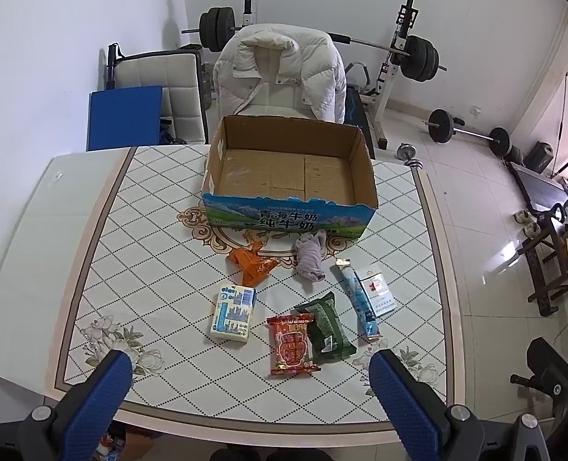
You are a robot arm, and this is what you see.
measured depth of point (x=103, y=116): 895 millimeters
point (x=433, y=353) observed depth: 498 millimeters
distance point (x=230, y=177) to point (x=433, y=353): 599 millimeters
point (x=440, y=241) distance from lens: 648 millimeters
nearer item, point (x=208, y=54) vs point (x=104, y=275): Point (x=104, y=275)
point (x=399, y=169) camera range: 763 millimeters
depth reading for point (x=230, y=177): 670 millimeters
